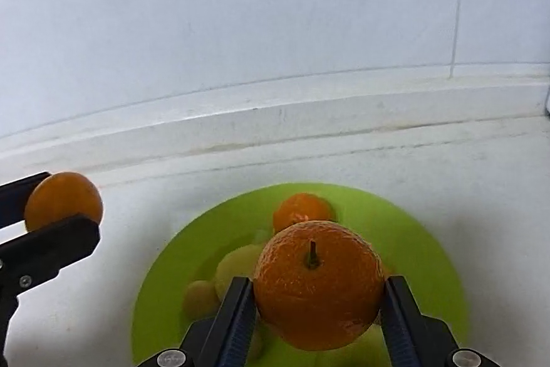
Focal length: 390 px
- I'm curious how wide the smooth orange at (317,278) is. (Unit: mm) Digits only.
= 39
